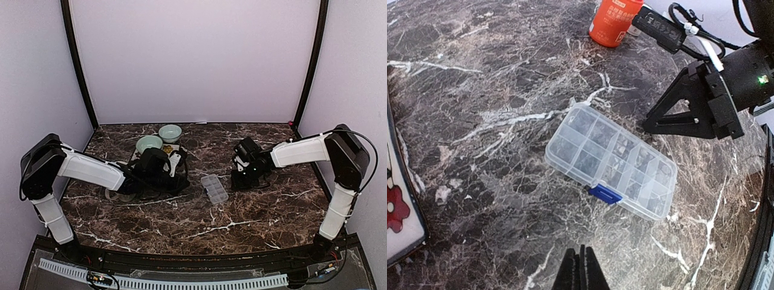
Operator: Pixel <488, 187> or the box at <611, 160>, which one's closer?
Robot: Pixel <488, 187>
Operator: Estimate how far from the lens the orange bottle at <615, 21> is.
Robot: 24.6 cm
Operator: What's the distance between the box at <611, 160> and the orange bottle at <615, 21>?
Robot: 19.2 cm
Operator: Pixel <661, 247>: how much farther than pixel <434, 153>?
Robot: 2.9 cm
